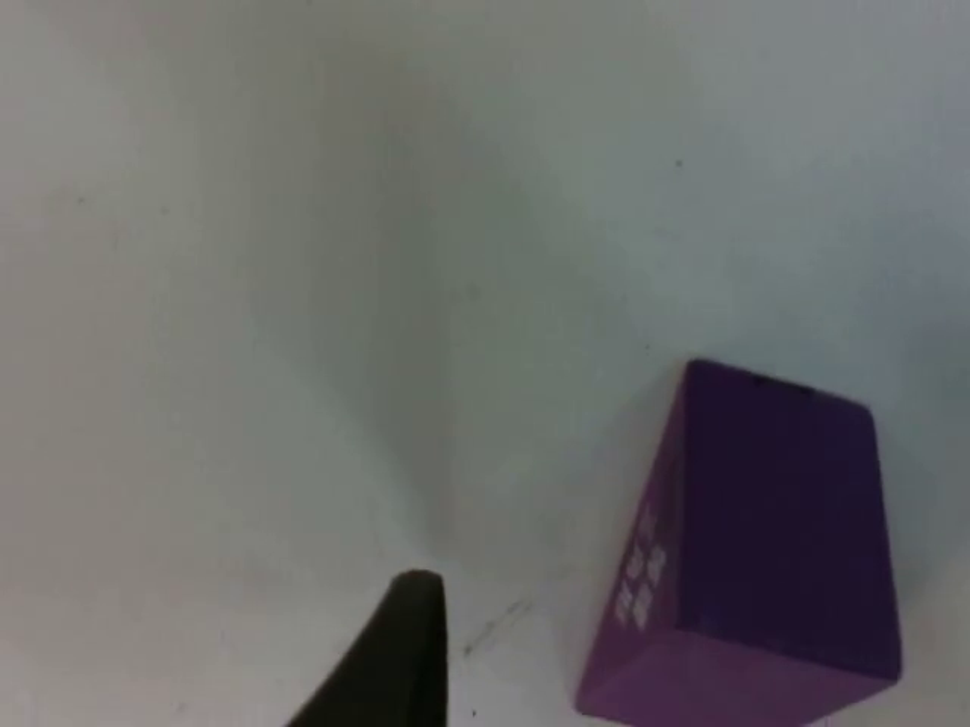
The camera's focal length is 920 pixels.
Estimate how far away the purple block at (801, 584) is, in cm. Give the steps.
True size: about 3.8 cm
Edge pixels: (633, 530), (897, 615)
Size in pixels = sqrt((897 - 633)^2 + (615 - 530)^2) = 277 px
Distance = focal length * true size / size in pixels = 920 * 3.8 / 277 = 12.6 cm
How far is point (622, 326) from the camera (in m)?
0.14
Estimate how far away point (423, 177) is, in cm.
13.7
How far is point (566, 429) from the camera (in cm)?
14.4
